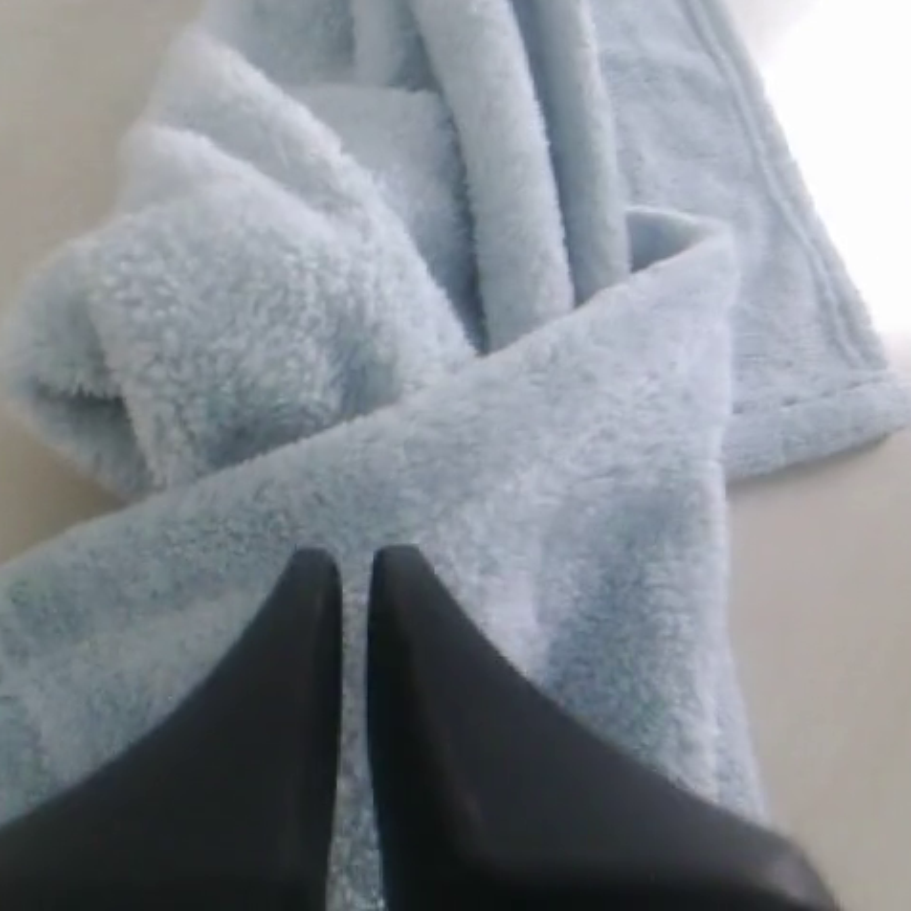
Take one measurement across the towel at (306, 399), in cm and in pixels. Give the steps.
Physical span ≈ 13.9 cm
Edge pixels: (18, 303), (726, 540)
Span in pixels = √((726 - 18)² + (540 - 303)²) = 747 px
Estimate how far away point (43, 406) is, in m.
0.158
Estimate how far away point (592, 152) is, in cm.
22.0
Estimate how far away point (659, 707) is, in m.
0.176
